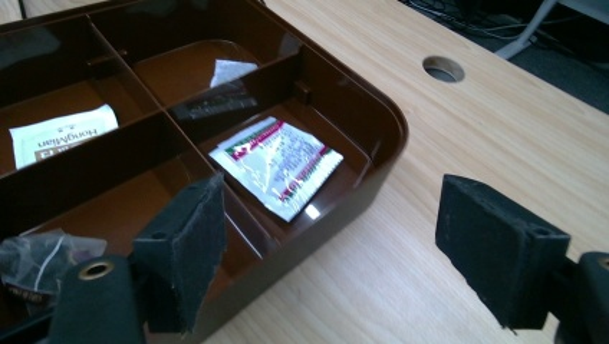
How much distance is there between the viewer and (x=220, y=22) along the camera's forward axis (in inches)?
12.79

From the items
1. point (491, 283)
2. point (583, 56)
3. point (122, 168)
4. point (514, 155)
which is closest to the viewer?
point (491, 283)

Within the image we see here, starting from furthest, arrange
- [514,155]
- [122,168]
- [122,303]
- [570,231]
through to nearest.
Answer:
1. [514,155]
2. [570,231]
3. [122,168]
4. [122,303]

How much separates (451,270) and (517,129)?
185 millimetres

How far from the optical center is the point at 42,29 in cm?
23.3

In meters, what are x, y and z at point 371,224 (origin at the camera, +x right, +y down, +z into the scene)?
(0.051, 0.040, 0.235)

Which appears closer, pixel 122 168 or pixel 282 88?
pixel 122 168

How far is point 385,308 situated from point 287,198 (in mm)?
98

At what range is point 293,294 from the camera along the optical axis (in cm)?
20.0

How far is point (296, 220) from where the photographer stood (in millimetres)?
225

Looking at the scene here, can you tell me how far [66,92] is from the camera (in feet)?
0.877

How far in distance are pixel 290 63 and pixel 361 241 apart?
0.156 m

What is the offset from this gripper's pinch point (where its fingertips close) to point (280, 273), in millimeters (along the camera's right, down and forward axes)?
(-23, 55, 78)

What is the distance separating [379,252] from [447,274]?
4.9 cm

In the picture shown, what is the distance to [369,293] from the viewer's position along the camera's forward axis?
20.6 cm

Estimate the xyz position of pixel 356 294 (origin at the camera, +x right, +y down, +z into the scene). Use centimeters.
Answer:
(3.5, 8.1, 20.4)

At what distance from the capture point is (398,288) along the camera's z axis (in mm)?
209

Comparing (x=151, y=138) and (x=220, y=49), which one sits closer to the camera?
(x=151, y=138)

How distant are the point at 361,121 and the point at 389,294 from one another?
5.13 inches

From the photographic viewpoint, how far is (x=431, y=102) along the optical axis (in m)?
0.324

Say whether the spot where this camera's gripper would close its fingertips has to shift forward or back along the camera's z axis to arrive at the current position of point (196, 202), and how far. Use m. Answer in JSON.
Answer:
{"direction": "back", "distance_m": 0.032}

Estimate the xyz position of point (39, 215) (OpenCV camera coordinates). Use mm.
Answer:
(-167, 28, 196)

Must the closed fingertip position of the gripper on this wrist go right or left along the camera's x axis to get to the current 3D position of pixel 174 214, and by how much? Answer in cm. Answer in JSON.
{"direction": "left", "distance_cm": 4.0}

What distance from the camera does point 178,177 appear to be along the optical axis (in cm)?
23.5

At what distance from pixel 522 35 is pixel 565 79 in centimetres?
32.7

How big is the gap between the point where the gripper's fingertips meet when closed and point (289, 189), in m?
0.120

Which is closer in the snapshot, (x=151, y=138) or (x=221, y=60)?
(x=151, y=138)
